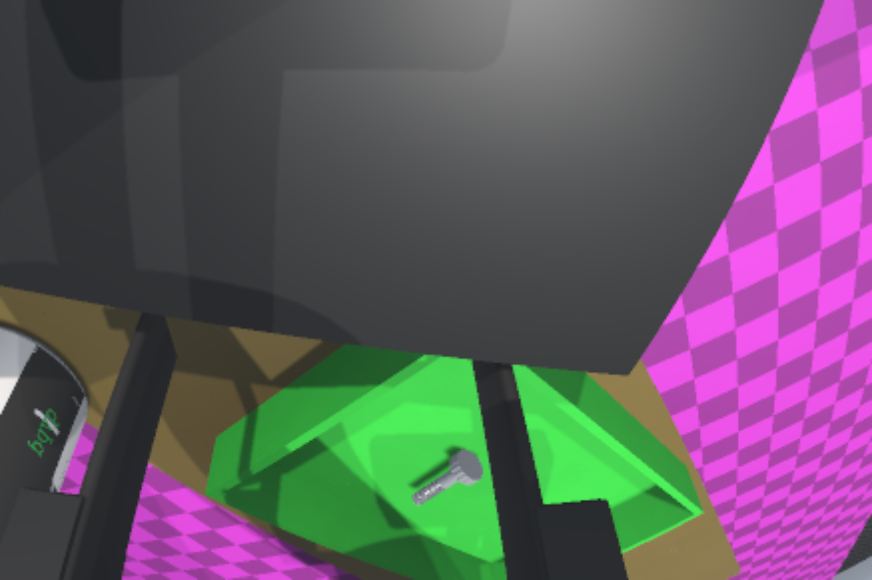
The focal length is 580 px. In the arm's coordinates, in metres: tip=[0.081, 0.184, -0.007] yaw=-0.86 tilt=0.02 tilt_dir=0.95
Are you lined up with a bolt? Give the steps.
Bolt: at (461, 471)
Spot straight below the gripper: (326, 249)
Gap right in the picture ≈ 0.049 m
Gap up in the picture ≈ -0.096 m
Picture right, in the arm's axes = (cos(yaw), sin(yaw)) = (cos(-0.86), sin(-0.86)) = (0.652, -0.758)
Picture up, in the arm's axes = (-sin(yaw), cos(yaw)) = (0.758, 0.652)
Move = gap right * picture right + gap up * picture up = 0.049 * (0.652, -0.758) + (-0.096) * (0.758, 0.652) = (-0.041, -0.100) m
Target = tip + move = (0.081, 0.184) + (-0.041, -0.100) = (0.040, 0.084) m
Distance to move = sqrt((-0.041)^2 + (-0.100)^2) = 0.108 m
Lined up (within 0.02 m)? 0.108 >= 0.02, so no
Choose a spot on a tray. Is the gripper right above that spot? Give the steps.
Tray: at (418, 445)
Spot straight below the gripper: (326, 249)
Gap right in the picture ≈ 0.032 m
Gap up in the picture ≈ -0.095 m
Picture right, in the arm's axes = (cos(yaw), sin(yaw)) = (cos(-0.86), sin(-0.86)) = (0.652, -0.758)
Picture up, in the arm's axes = (-sin(yaw), cos(yaw)) = (0.758, 0.652)
Move = gap right * picture right + gap up * picture up = 0.032 * (0.652, -0.758) + (-0.095) * (0.758, 0.652) = (-0.051, -0.086) m
Target = tip + move = (0.081, 0.184) + (-0.051, -0.086) = (0.030, 0.098) m
Distance to move = sqrt((-0.051)^2 + (-0.086)^2) = 0.100 m
Lined up (within 0.02 m)? 0.100 >= 0.02, so no
